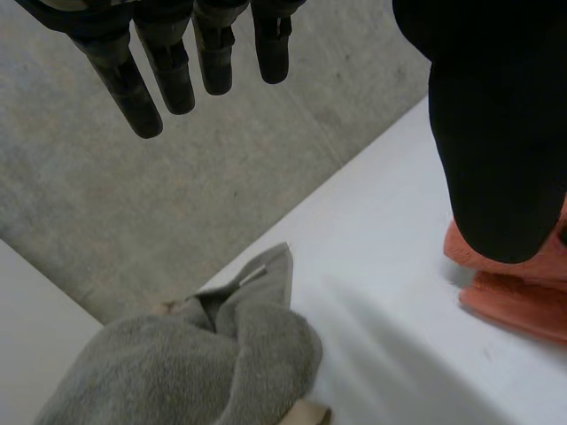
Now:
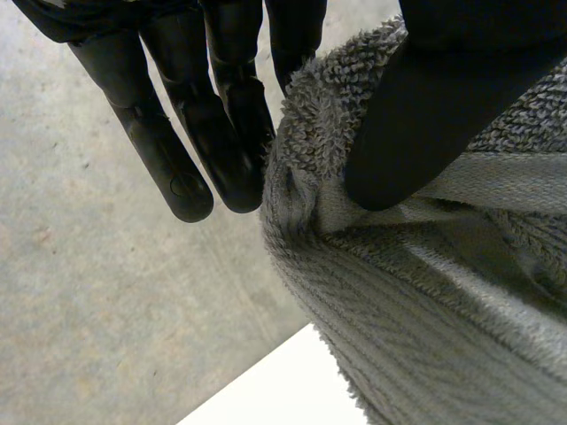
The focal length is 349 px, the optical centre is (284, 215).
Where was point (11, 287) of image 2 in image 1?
[92, 126]
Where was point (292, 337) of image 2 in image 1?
[361, 153]
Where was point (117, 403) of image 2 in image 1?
[208, 220]
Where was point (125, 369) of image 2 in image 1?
[208, 192]
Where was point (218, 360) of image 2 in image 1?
[290, 180]
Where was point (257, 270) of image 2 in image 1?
[317, 87]
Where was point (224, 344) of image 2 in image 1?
[294, 165]
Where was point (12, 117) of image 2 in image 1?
out of view
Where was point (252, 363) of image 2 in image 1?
[323, 180]
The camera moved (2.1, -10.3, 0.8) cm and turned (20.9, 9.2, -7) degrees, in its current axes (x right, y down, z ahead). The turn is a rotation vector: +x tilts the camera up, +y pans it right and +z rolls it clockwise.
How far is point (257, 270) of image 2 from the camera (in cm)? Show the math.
Same point in image 1: (317, 87)
Lens distortion: small
Without the rotation = (317, 87) rotated by (-20.9, -9.2, 7) degrees = (267, 221)
Parallax in y = 221 - 270 = -49 px
Pixels from centre = 221 - 215 = 6 px
Depth = (focal length * move down - pixels from centre * move ahead) / parallax = (349 * (-10.3) - 6 * 0.8) / (-49) = (-3594.7 - 4.8) / (-49) = -3599.5 / (-49) = 73.5 cm
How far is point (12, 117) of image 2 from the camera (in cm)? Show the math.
Same point in image 1: out of view, so can't triangulate
Depth ~ 58.5 cm
